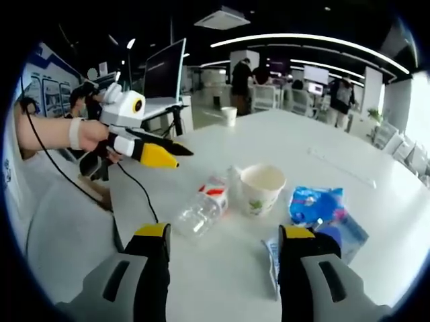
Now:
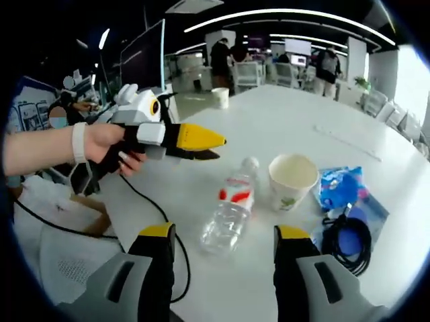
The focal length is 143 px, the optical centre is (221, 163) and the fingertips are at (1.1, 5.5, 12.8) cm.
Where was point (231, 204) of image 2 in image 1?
[205, 195]
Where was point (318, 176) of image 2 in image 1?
[285, 184]
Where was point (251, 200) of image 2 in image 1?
[223, 197]
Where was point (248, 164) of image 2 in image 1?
[233, 171]
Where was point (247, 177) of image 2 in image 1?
[225, 179]
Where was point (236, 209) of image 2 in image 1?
[208, 200]
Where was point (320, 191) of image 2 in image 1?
[291, 203]
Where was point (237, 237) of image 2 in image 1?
[205, 224]
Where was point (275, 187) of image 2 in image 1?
[243, 188]
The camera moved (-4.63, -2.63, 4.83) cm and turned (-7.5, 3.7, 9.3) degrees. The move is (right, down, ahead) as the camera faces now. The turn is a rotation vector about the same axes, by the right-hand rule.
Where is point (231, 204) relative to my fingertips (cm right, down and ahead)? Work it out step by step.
Match in image 1: (205, 195)
Lens distortion: small
With the camera's turn undone = (205, 195) rotated by (7.5, -3.7, -9.3) degrees = (200, 179)
Shift in x = 200 - 231 = -31 px
Pixels from centre = 200 - 221 = -21 px
Depth = (focal length * move right - pixels from centre * move ahead) / shift = (143 * (-4.63) - (-21) * 4.83) / (-31) = (-662.09 - (-101.43)) / (-31) = -560.66 / (-31) = 18.1 cm
Right of the camera = (x - centre x) * depth / focal length = (231 - 221) * 18.1 / 143 = 1.3 cm
Down from the camera = (y - centre y) * depth / focal length = (204 - 163) * 18.1 / 143 = 5.2 cm
From the fingertips = (right, down, depth) - fingertips = (1.3, 5.2, 18.1) - (1.1, 5.5, 12.8) = (0.2, -0.3, 5.3) cm
Between the fingers? no
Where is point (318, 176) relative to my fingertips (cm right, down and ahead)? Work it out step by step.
Match in image 1: (285, 184)
Lens distortion: too large to triangulate
Estimated depth: about 16.0 cm
Right of the camera: about 13.0 cm
Down from the camera: about 1.8 cm
From the fingertips = (right, down, depth) - fingertips = (13.0, 1.8, 16.0) - (1.1, 5.5, 12.8) = (11.9, -3.7, 3.2) cm
Between the fingers? no
